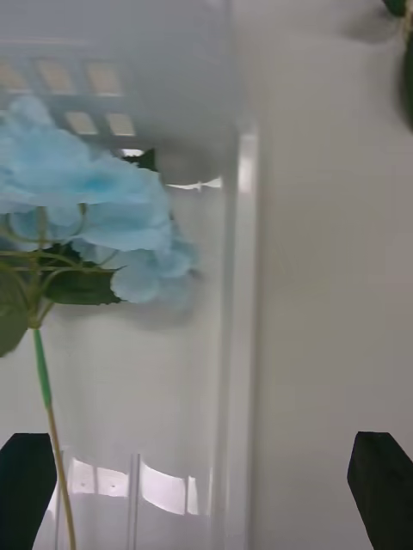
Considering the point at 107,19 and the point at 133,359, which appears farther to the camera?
the point at 133,359

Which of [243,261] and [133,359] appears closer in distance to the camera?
[243,261]

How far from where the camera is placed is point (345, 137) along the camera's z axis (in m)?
0.248

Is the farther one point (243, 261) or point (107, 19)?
point (243, 261)

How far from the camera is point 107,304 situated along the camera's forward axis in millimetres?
226

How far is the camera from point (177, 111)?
199mm

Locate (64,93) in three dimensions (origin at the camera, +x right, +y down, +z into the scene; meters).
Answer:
(-0.077, -0.101, 0.185)

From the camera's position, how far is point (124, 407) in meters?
0.225

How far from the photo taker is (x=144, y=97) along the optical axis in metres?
0.188

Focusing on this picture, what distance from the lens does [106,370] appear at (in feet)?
0.743

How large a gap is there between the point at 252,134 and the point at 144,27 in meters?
0.085

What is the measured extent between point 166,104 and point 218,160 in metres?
0.057

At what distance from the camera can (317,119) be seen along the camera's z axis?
0.249 m

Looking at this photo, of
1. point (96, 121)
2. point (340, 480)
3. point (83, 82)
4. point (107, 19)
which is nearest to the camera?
point (107, 19)

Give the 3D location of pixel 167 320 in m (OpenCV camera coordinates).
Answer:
(-0.025, 0.031, 0.229)

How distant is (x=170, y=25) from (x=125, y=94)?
0.052 meters

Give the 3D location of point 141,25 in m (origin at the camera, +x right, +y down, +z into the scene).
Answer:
(-0.027, -0.109, 0.145)

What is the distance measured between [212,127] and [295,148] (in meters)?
0.072

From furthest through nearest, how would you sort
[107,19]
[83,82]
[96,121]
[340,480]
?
[340,480] → [96,121] → [83,82] → [107,19]

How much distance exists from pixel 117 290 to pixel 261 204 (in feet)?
0.408

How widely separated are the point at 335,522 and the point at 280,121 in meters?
0.287

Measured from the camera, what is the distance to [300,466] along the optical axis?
232mm

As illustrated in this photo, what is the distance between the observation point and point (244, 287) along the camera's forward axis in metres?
0.200
